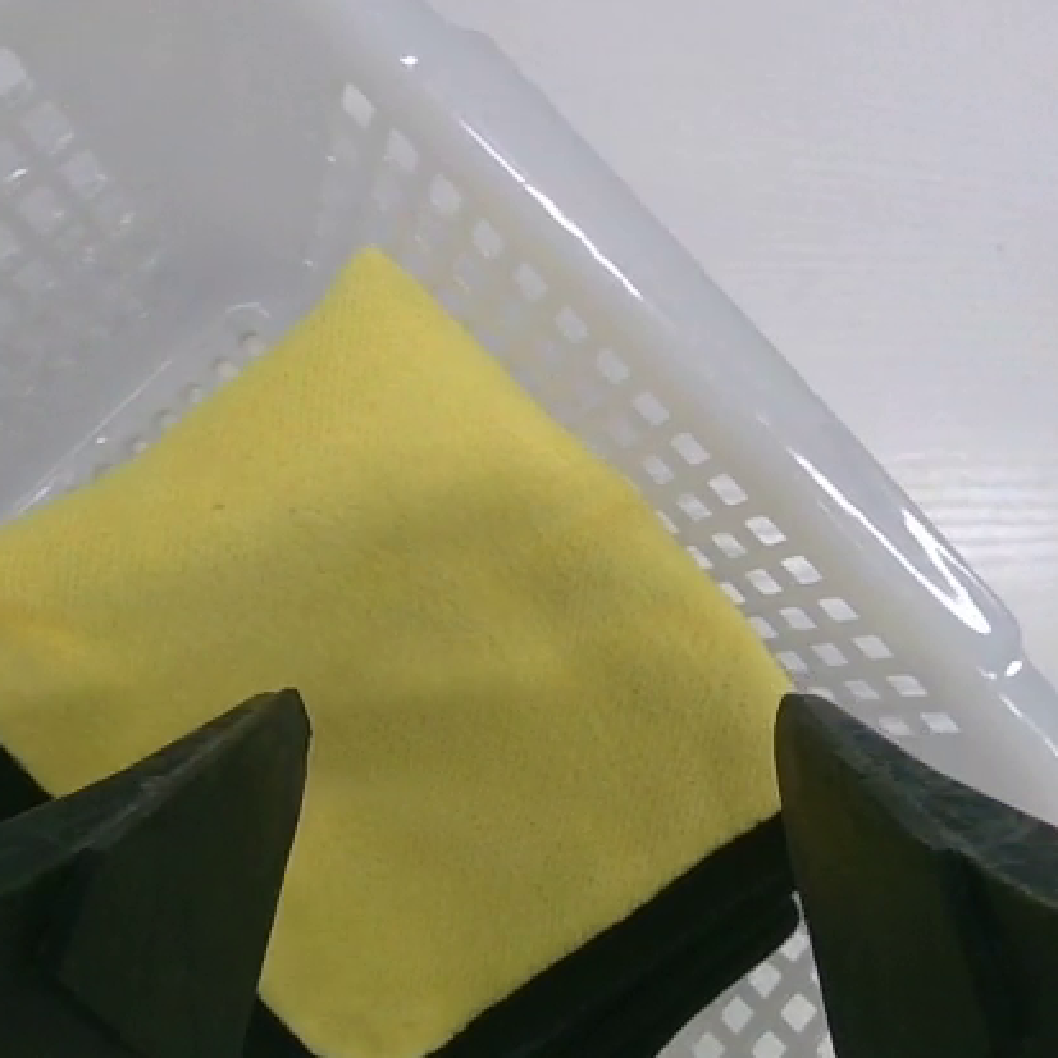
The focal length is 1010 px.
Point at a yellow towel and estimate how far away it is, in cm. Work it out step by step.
Location: (370, 529)
Edge pixels: (136, 459), (618, 918)
Span in pixels = √((618 − 136)² + (918 − 459)²) = 666 px
Physical span ≈ 12.6 cm
Distance = focal length × physical span ÷ span in pixels = 1010 × 12.6 ÷ 666 = 19.1 cm
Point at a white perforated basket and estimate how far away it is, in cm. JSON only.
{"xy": [49, 195], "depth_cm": 18.5}
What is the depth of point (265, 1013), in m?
0.196
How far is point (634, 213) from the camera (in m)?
0.164
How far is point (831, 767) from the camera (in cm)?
11.8
